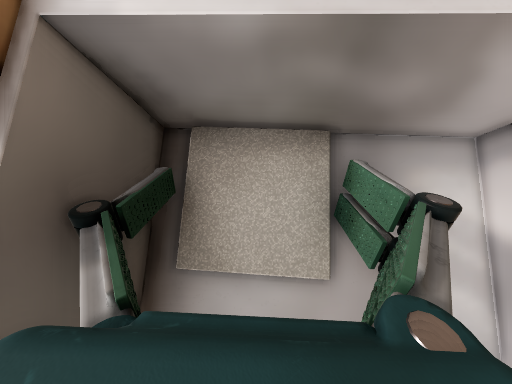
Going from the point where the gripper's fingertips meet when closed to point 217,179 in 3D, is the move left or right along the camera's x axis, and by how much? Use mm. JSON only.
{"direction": "left", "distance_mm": 42}

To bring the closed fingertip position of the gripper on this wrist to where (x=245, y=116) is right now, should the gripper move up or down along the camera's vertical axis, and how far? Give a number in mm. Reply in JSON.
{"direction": "up", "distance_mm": 71}

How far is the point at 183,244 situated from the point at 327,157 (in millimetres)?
170

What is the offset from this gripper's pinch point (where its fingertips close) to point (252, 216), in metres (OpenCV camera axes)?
(-0.005, 0.031, 0.008)

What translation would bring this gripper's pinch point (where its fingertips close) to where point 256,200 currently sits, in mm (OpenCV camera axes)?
(-1, 15, 10)

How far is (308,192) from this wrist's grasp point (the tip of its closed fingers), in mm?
52

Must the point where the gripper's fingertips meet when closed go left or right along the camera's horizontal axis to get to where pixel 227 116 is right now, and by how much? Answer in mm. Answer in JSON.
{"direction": "left", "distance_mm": 31}

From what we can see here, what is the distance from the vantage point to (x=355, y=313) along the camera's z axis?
0.601 ft

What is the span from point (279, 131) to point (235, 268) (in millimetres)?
146

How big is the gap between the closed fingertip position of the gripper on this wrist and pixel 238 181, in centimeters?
2.4

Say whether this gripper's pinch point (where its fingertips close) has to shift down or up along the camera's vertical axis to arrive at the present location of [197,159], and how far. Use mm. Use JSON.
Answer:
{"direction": "up", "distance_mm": 28}

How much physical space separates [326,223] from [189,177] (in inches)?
5.77

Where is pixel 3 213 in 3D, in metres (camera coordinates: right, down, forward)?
(-0.122, 0.010, 0.089)

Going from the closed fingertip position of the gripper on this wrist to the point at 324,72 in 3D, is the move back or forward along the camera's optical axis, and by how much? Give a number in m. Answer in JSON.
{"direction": "back", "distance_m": 0.049}

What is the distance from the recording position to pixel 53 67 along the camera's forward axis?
0.349ft

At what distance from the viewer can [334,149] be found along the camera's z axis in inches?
8.19

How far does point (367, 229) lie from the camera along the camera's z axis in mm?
135

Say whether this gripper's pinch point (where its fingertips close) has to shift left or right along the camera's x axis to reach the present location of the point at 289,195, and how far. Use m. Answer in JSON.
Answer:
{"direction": "right", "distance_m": 0.032}

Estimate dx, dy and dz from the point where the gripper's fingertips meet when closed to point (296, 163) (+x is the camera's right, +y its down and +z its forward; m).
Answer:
(0.040, -0.023, 0.014)

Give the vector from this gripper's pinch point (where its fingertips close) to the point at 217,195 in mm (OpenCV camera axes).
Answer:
(-41, 10, 13)
